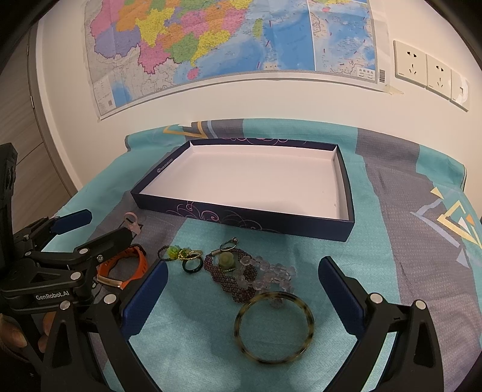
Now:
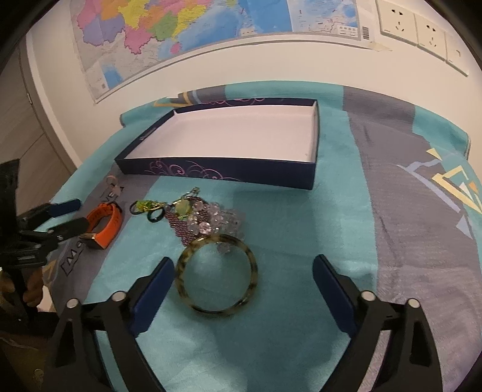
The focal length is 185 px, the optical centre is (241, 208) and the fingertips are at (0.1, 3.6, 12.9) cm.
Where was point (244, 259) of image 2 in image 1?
[298, 312]
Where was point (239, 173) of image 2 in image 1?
[281, 226]
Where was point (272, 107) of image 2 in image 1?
[295, 150]
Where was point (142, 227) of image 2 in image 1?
[178, 278]
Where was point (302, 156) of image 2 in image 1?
[331, 207]
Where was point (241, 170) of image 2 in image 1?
[284, 224]
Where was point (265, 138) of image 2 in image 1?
[294, 185]
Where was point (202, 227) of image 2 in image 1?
[257, 284]
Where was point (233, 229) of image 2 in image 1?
[288, 286]
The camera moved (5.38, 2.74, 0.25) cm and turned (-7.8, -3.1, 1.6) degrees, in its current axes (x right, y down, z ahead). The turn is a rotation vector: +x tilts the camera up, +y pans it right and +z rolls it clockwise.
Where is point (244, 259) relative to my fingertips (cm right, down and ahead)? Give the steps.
In image 1: (298, 312)
Lens distortion: too large to triangulate
Depth ≈ 13.6 cm
Right of the camera = (x - centre x) · depth / focal length = (244 - 241) · 13.6 / 185 = 0.2 cm
Down from the camera = (y - centre y) · depth / focal length = (259 - 208) · 13.6 / 185 = 3.7 cm
Offset = (right, down, depth) - fingertips = (0.2, 3.7, 13.6) - (0.1, 3.6, 12.9) = (0.1, 0.1, 0.7) cm
Is that point where the fingertips would close? maybe
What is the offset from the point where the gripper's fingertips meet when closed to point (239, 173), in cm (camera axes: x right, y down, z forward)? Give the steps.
In image 1: (281, 226)
Lens distortion: small
With the camera's turn undone = (281, 226) rotated by (7.8, 3.1, -1.6) degrees = (292, 200)
Disparity in x = 292 - 239 = 53 px
Pixels from centre = 292 - 241 = 51 px
Depth = (focal length · move right - pixels from centre · move ahead) / disparity = (185 · 5.38 - 51 · 0.25) / 53 = (995.3 - 12.75) / 53 = 982.55 / 53 = 18.5 cm
Right of the camera = (x - centre x) · depth / focal length = (239 - 241) · 18.5 / 185 = -0.2 cm
Down from the camera = (y - centre y) · depth / focal length = (173 - 208) · 18.5 / 185 = -3.5 cm
Offset = (right, down, depth) - fingertips = (-0.2, -3.5, 18.5) - (0.1, 3.6, 12.9) = (-0.3, -7.1, 5.6) cm
Is that point where the fingertips would close? no
